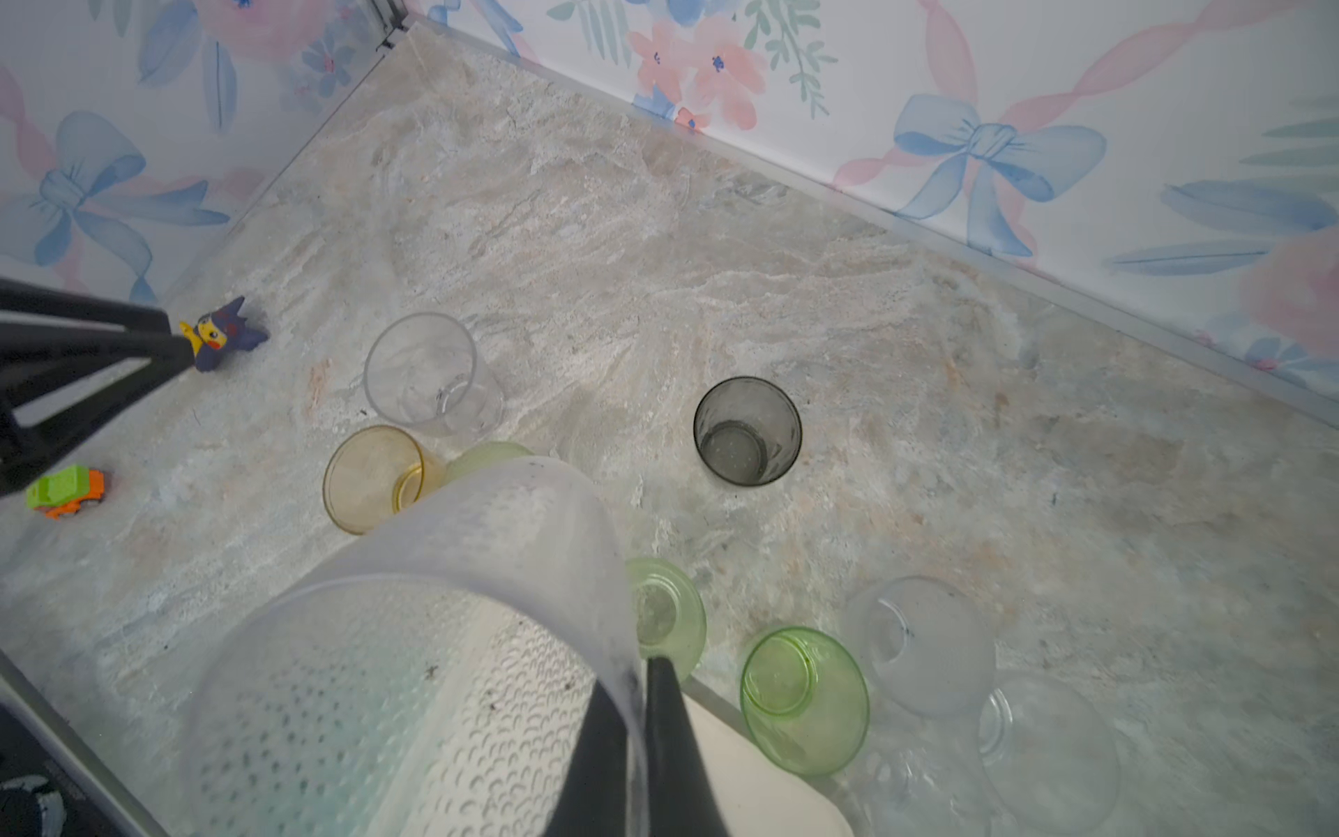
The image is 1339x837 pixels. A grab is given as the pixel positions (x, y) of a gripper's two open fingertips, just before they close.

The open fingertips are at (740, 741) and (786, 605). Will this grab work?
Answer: Yes

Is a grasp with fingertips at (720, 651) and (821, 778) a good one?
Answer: Yes

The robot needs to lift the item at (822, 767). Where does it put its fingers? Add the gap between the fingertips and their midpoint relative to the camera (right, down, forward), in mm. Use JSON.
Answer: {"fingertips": [[736, 735], [821, 617]], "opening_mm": 89, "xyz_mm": [95, 158, 306]}

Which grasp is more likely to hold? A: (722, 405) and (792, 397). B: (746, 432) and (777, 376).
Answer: B

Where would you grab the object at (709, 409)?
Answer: [[693, 405], [799, 469]]

